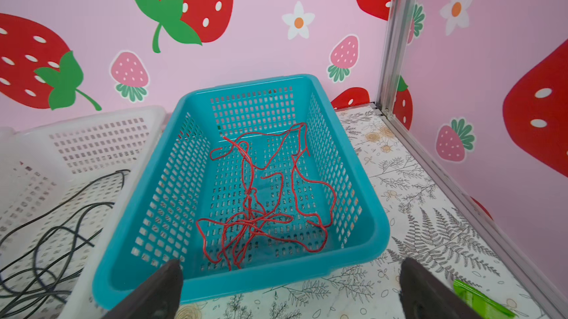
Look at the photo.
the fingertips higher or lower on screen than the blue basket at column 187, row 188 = Lower.
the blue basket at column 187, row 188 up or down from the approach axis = Down.
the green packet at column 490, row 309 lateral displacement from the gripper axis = Right by 20 centimetres.
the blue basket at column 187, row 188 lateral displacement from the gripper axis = Left by 16 centimetres.
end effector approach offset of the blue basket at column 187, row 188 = 21 centimetres.
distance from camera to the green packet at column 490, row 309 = 22 centimetres.
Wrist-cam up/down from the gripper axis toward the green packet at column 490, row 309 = Down.
